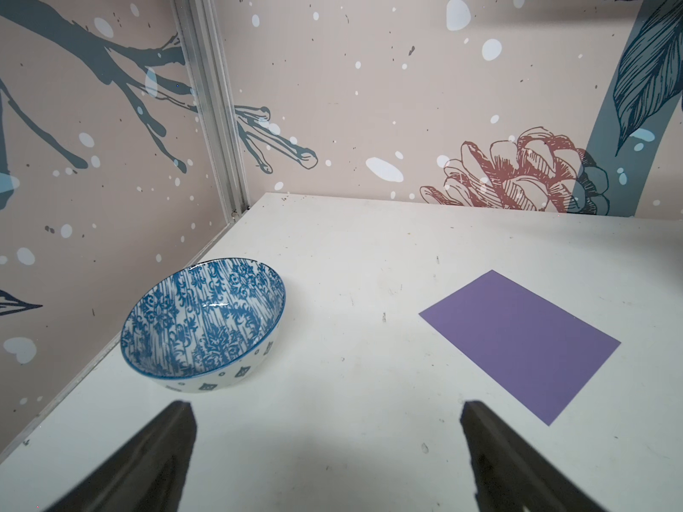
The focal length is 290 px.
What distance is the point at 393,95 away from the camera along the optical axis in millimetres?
424

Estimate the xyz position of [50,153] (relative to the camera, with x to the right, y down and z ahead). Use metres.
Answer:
(-0.270, -0.089, 0.252)

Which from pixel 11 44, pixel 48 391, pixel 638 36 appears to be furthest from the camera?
pixel 638 36

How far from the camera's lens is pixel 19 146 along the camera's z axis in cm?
23.0

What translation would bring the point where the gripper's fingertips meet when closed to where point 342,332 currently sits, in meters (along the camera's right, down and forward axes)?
(0.005, 0.017, 0.172)

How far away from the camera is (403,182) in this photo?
1.589 feet

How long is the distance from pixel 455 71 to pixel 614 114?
0.710ft

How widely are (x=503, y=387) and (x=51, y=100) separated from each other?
1.481 feet

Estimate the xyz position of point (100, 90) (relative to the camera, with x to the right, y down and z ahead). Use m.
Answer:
(-0.257, -0.165, 0.291)

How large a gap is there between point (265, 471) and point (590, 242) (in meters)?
0.436

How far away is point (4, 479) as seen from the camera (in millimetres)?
175

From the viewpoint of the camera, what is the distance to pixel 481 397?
219 millimetres

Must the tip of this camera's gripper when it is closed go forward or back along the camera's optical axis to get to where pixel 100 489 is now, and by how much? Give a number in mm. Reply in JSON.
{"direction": "back", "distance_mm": 34}

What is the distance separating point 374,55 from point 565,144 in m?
0.297

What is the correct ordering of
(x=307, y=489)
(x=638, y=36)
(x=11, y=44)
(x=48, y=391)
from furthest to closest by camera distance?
1. (x=638, y=36)
2. (x=48, y=391)
3. (x=11, y=44)
4. (x=307, y=489)

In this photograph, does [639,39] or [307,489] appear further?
[639,39]

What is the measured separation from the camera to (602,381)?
9.05 inches

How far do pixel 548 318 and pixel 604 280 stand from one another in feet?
0.332

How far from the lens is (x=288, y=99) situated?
1.466 ft

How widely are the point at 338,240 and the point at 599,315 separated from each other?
0.922 ft

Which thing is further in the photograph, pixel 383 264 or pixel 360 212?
pixel 360 212

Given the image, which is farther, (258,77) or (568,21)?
(258,77)

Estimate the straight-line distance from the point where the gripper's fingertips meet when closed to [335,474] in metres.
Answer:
0.115

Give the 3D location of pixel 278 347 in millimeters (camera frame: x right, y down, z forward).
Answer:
(-57, 75, 254)

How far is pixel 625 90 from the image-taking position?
0.382 meters

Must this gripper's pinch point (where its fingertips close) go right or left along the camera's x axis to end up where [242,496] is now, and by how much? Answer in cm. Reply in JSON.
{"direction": "left", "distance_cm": 5.5}

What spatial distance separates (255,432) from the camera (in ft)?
0.653
